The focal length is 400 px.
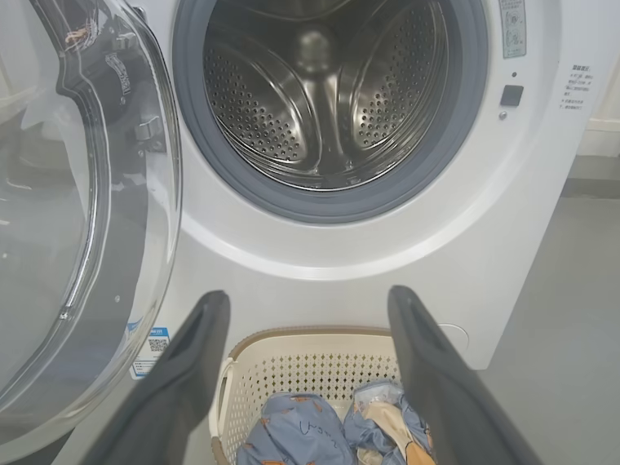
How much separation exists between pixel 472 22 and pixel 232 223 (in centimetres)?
33.9

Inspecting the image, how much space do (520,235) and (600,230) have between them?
0.851 metres

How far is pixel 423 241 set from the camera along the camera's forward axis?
0.524m

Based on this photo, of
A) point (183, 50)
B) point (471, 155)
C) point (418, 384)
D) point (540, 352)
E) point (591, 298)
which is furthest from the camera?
point (591, 298)

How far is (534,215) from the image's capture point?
0.496 meters

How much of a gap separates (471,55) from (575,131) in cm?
15.2

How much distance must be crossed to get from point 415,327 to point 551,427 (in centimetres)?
65.9

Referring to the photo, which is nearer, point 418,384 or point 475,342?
point 418,384

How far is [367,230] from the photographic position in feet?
1.695

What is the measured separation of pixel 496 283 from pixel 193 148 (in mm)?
429

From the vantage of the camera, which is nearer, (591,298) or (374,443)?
(374,443)

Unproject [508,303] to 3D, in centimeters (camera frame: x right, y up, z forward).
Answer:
(28.4, -10.3, 57.2)

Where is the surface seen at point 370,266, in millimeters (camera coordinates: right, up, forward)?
(81, -45, 536)

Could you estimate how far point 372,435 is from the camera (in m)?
0.495

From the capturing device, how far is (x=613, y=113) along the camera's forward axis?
4.391ft

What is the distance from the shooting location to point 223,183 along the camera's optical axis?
1.544 ft

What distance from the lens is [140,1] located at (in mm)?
361

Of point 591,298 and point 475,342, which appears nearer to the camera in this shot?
point 475,342

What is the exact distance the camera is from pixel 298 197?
49.9cm

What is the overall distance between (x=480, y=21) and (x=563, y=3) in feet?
0.255

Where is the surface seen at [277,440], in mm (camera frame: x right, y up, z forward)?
(-39, -251, 488)

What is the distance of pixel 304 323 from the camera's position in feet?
1.868

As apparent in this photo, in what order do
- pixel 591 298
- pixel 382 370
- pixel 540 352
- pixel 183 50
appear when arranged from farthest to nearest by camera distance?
pixel 591 298 → pixel 540 352 → pixel 382 370 → pixel 183 50
